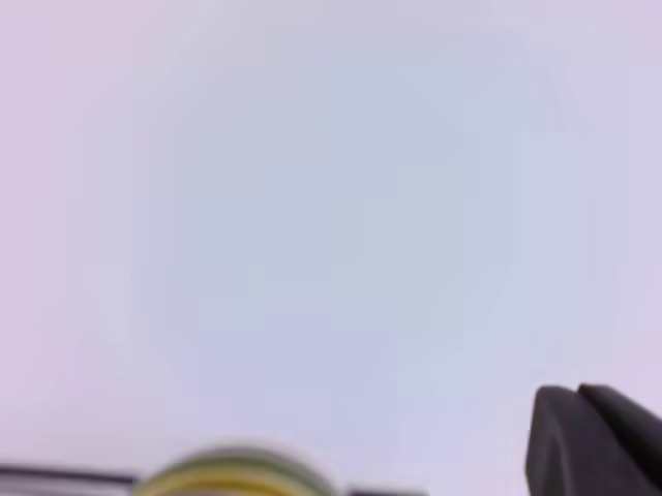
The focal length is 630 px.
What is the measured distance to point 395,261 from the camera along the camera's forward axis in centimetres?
45.2

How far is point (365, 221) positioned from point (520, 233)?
0.359 feet

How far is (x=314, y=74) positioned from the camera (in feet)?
1.372

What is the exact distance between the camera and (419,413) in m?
0.474

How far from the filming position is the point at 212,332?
46.2cm

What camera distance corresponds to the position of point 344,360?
46.6 centimetres

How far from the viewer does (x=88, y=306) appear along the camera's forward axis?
45.8 cm

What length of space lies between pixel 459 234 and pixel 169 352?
22.8cm

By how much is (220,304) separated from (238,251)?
4.1 cm

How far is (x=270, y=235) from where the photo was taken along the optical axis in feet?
1.471

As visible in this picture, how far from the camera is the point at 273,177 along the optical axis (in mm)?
439

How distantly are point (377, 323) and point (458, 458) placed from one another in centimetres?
12.2

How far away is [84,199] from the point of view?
1.450 feet

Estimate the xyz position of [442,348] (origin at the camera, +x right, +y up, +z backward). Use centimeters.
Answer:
(9.0, -6.1, -46.4)

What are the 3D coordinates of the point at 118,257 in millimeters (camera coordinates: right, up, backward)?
(-144, 6, -451)

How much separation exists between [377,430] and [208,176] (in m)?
0.226

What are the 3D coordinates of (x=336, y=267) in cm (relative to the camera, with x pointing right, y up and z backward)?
(1.2, 0.0, -45.3)

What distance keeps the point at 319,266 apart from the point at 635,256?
8.78 inches
